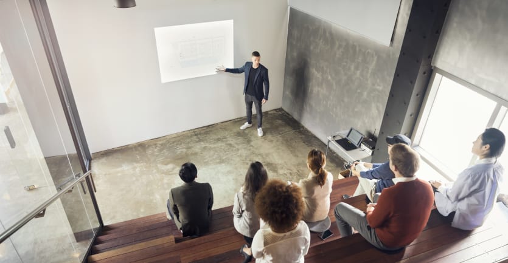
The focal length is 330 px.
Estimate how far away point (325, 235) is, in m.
3.309
